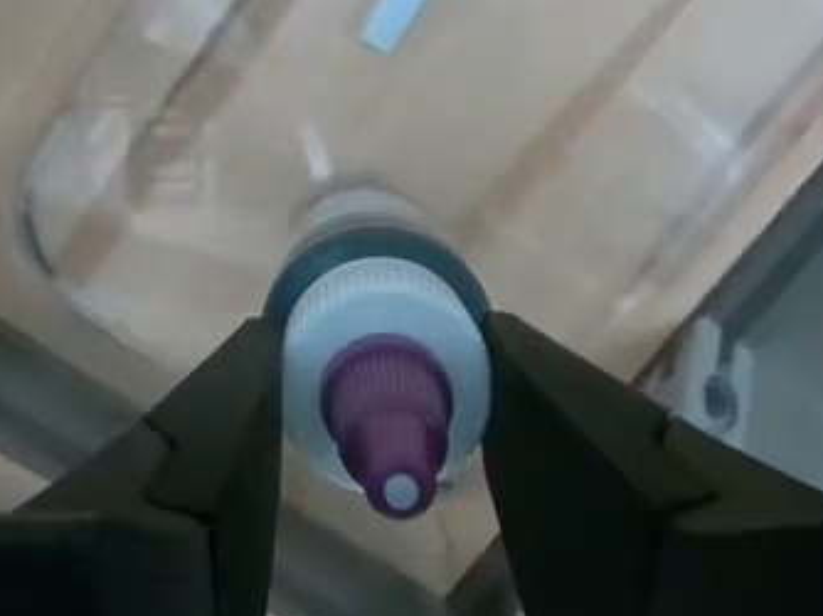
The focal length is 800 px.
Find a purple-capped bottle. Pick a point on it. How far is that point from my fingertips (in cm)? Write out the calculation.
Where the fingertips would meet: at (386, 351), depth ≈ 11.0 cm
Purple-capped bottle: at (373, 360), depth ≈ 9.4 cm
Ahead = object depth - fingertip depth = 9.4 - 11.0 = -1.6 cm
Right of the fingertips ≈ -0.3 cm
Down from the fingertips ≈ -0.2 cm
Straight-line distance = √(ahead² + right² + down²) = √((-1.6)² + (-0.3)² + (-0.2)²) = 1.6 cm
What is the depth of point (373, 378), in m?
0.092
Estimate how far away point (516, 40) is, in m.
0.192
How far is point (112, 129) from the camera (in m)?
0.196
